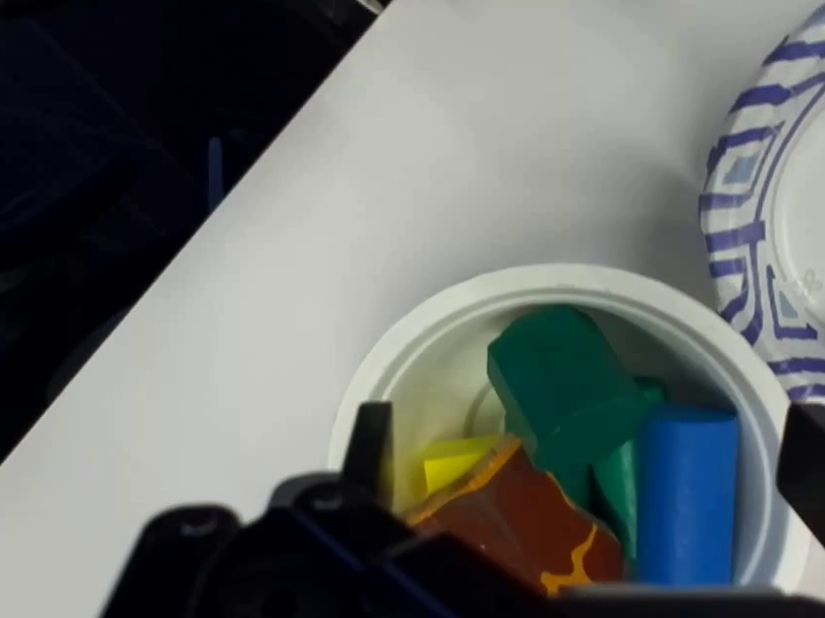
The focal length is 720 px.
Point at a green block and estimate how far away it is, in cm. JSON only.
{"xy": [556, 369], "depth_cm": 23.7}
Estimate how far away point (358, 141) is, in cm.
28.3
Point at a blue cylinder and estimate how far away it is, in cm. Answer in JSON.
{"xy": [688, 498], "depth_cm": 24.5}
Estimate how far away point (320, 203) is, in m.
0.291
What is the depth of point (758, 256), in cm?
25.0
